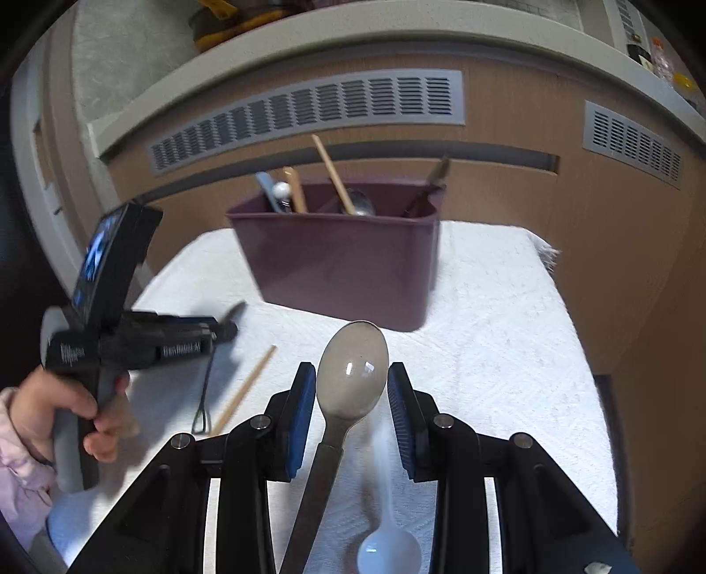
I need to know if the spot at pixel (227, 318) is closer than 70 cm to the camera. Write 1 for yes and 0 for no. 1
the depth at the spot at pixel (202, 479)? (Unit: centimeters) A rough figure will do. ~6 cm
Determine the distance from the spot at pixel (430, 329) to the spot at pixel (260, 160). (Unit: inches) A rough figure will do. ~15 in
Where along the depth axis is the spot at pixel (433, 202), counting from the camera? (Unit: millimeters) ~180 mm
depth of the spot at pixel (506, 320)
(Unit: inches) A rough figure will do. ~9 in
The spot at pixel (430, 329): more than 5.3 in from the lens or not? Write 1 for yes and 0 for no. 1
